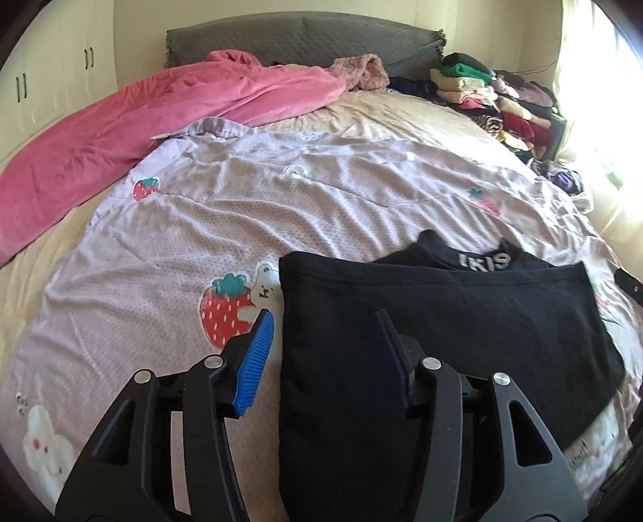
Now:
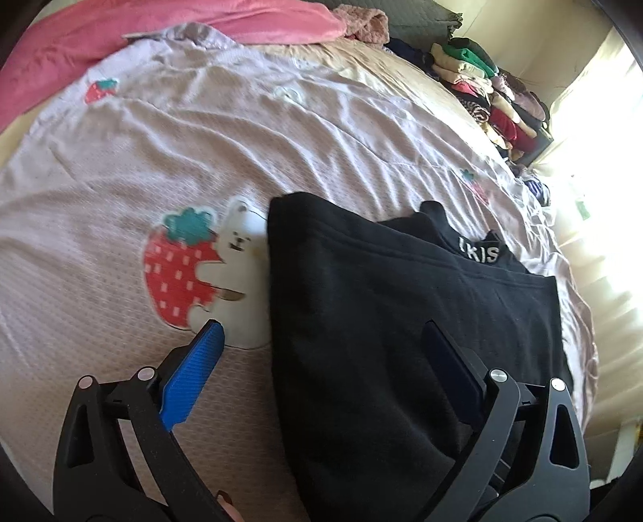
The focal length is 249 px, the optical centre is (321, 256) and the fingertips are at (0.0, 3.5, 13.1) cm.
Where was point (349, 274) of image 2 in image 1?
[339, 306]
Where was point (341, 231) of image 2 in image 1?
[333, 273]
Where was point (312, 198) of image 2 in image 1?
[302, 255]
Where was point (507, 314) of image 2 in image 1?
[520, 312]
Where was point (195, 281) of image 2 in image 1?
[237, 320]
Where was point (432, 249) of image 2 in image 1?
[422, 272]
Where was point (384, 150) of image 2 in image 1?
[383, 197]
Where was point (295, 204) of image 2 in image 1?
[291, 261]
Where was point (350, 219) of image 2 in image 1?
[338, 265]
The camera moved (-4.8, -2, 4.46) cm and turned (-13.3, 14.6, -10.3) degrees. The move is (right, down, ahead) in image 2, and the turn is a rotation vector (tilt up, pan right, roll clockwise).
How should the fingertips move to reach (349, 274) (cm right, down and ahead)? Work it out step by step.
In image 1: (339, 306)
Lens distortion: small
Without the rotation = (339, 306) rotated by (13.3, -14.6, 10.3) degrees = (271, 245)
Parallax in x = 271 − 349 = -78 px
Pixels from centre = 271 − 321 = -50 px
Depth = (focal length × move right − pixels from centre × move ahead) / parallax = (249 × (-4.8) − (-50) × 4.46) / (-78) = (-1195.2 − (-223)) / (-78) = -972.2 / (-78) = 12.5 cm
Right of the camera = (x − centre x) × depth / focal length = (349 − 321) × 12.5 / 249 = 1.4 cm
Down from the camera = (y − centre y) × depth / focal length = (274 − 256) × 12.5 / 249 = 0.9 cm
From the fingertips = (right, down, depth) − fingertips = (1.4, 0.9, 12.5) − (0.0, 3.5, 13.1) = (1.4, -2.6, -0.6) cm
Between the fingers? no
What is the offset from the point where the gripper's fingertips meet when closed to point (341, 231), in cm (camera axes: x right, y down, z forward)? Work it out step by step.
In image 1: (333, 273)
Lens distortion: small
Without the rotation = (333, 273) rotated by (13.3, -14.6, 10.3) degrees = (271, 211)
Parallax in x = 271 − 341 = -70 px
Pixels from centre = 271 − 321 = -50 px
Depth = (focal length × move right − pixels from centre × move ahead) / parallax = (249 × (-4.8) − (-50) × 4.46) / (-70) = (-1195.2 − (-223)) / (-70) = -972.2 / (-70) = 13.9 cm
Right of the camera = (x − centre x) × depth / focal length = (341 − 321) × 13.9 / 249 = 1.1 cm
Down from the camera = (y − centre y) × depth / focal length = (231 − 256) × 13.9 / 249 = -1.4 cm
From the fingertips = (right, down, depth) − fingertips = (1.1, -1.4, 13.9) − (0.0, 3.5, 13.1) = (1.1, -4.9, 0.8) cm
Between the fingers? no
